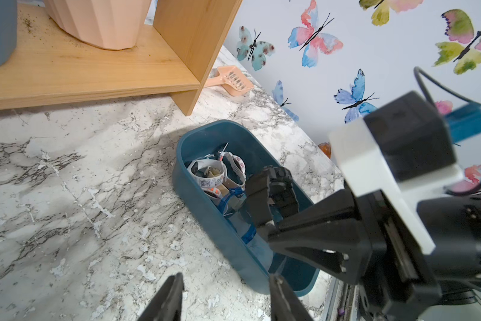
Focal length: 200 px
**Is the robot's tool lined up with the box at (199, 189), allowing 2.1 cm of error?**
No

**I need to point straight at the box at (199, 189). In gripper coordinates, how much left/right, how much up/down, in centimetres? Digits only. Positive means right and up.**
[-2.9, -3.7]

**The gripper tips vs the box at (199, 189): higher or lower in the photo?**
Lower

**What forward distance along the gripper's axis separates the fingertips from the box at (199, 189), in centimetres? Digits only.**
13.7

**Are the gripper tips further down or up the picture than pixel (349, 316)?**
Up

